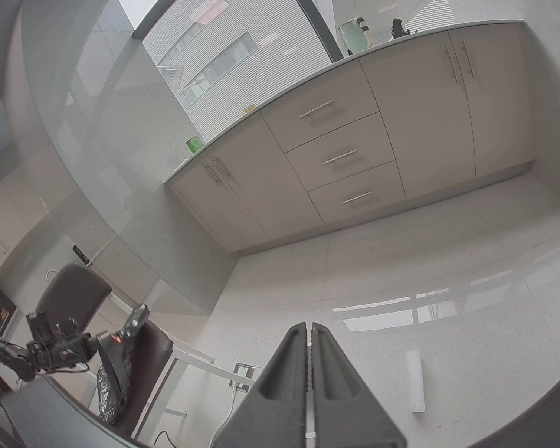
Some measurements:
Operator: In the actual world, the surface at (175,372) is how far from the surface at (351,81) in m? A rough figure will do. Answer in JSON.
Robot: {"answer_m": 1.09}
Operator: Estimate how far from the lens the surface at (308,209) is. Report lengths in m. A rough figure will do. Answer in JSON.
Robot: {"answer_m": 1.01}
Operator: Between the surface at (175,372) and the surface at (428,146), which is further from where the shot was taken? Answer in JSON.
Robot: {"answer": "surface at (428,146)"}
Operator: Say whether the surface at (351,81) is located less than 0.3 metres from the camera that shot this. Answer in JSON.
Robot: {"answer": false}
Operator: Compared with the surface at (390,373), is the surface at (263,118) farther from the camera? Answer in JSON.
Robot: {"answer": true}
Operator: how far is it the surface at (263,118) to the surface at (308,209)
Report lengths in m. A rough figure will do. Answer in JSON.
Robot: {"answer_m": 0.50}
Operator: I'd like the distance from the camera to the surface at (361,114). Report lengths in m. A rough figure will do. Answer in JSON.
Robot: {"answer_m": 0.64}
Operator: Straight-line distance, the surface at (390,373) to the surface at (361,114) in m? A rough figure will do. Answer in JSON.
Robot: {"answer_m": 0.92}
